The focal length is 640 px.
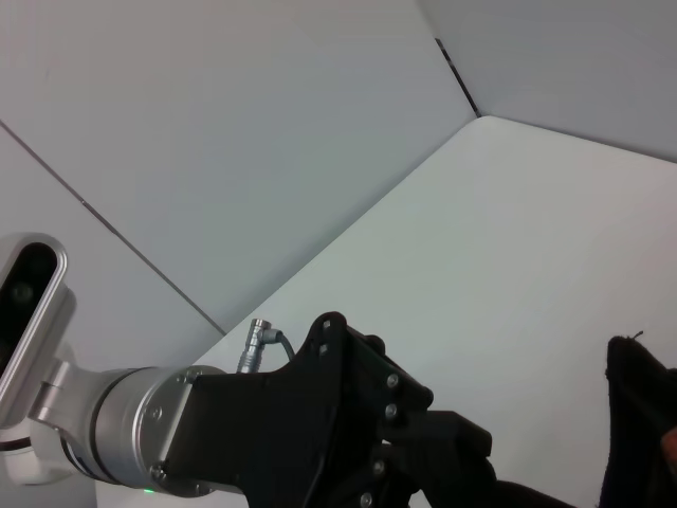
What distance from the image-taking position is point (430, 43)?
0.714m

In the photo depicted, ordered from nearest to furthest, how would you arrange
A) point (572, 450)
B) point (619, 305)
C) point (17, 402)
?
point (17, 402) → point (572, 450) → point (619, 305)

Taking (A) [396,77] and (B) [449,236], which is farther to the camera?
(A) [396,77]

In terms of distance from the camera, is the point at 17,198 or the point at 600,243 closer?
the point at 600,243

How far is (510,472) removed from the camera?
412 millimetres

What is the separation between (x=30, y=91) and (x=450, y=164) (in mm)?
428

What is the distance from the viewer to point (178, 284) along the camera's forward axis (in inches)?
27.84

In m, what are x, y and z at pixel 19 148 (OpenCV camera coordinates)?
(-0.301, -0.099, 0.598)

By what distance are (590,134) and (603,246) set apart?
0.489 ft

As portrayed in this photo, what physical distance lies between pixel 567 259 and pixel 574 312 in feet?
0.190

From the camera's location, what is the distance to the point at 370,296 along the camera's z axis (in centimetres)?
63.0

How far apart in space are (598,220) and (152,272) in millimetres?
447

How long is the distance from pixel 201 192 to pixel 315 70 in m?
0.177

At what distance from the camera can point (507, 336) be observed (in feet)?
1.615

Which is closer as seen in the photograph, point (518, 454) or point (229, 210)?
point (518, 454)

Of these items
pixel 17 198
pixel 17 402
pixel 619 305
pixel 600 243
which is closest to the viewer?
pixel 17 402

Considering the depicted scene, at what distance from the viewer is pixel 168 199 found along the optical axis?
668 mm

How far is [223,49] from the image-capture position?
63.6 cm

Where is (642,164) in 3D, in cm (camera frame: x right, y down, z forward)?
(25.0, -7.7, 54.4)

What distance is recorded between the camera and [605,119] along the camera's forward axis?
1.860 ft

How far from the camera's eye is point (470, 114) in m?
0.767

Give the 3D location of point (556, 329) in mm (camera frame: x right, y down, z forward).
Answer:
(154, 54, 470)

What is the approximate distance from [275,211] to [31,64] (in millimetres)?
275
